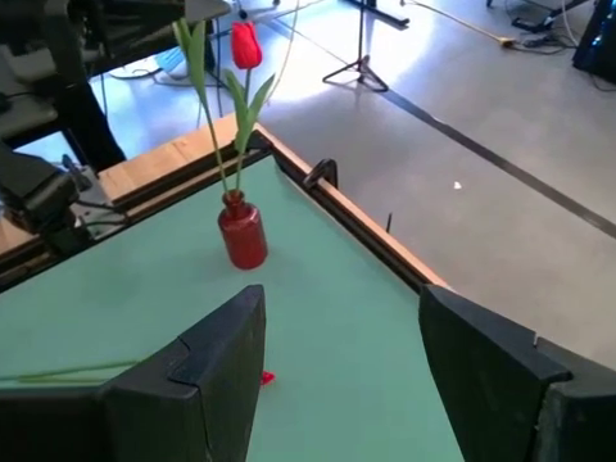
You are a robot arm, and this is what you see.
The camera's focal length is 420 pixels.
- Let me know the depth of pixel column 266, row 46. Measure in m. Answer in JSON.
- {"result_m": 2.97}
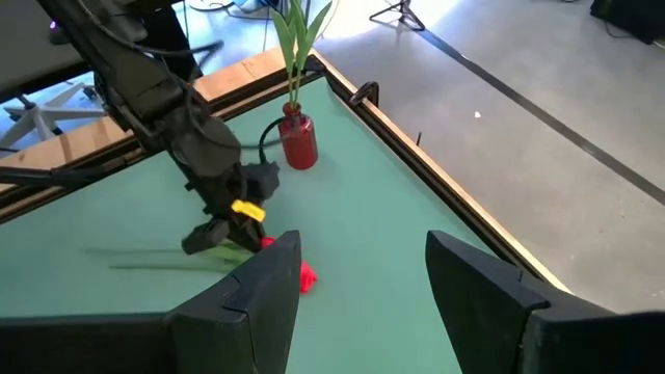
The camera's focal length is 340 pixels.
- Let me know the depth of pixel column 24, row 138. Measure in m. Answer in JSON.
- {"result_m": 1.77}
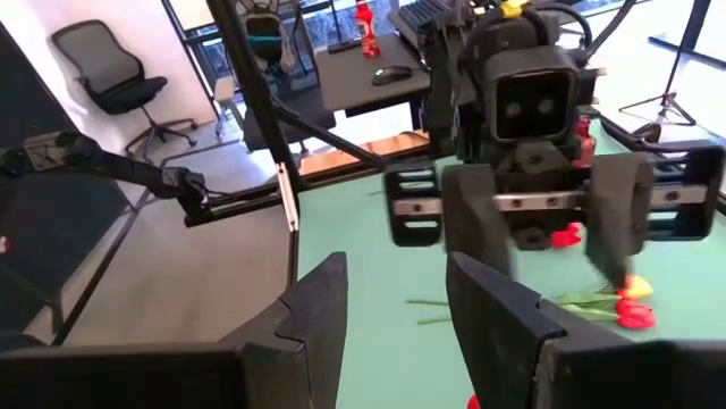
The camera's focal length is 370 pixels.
- Let me know the depth of pixel column 170, row 34. Measure in m. Answer in JSON.
- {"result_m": 3.09}
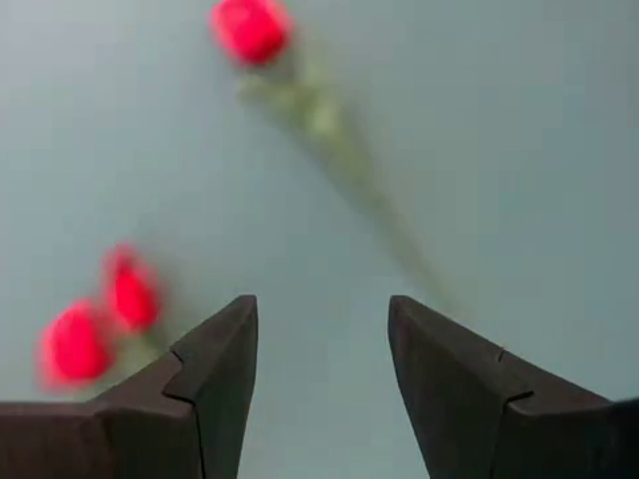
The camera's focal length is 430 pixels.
- Let me know the depth of pixel column 414, row 193. Measure in m. Answer in JSON.
- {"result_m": 0.27}
